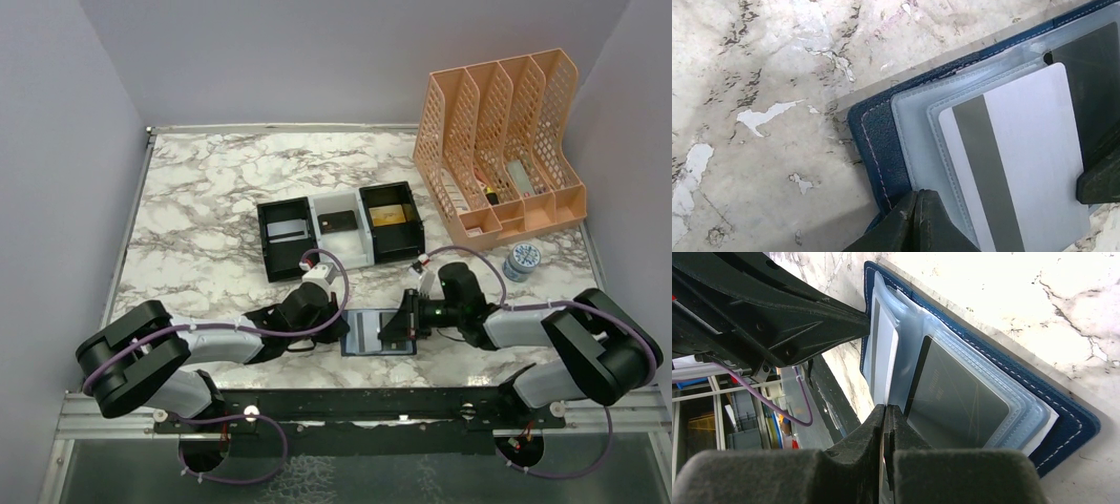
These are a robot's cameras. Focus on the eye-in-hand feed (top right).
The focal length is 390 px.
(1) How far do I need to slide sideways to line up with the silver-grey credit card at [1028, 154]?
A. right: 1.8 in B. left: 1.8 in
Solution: A
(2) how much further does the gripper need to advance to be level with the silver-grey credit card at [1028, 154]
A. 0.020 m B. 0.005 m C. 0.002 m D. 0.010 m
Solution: A
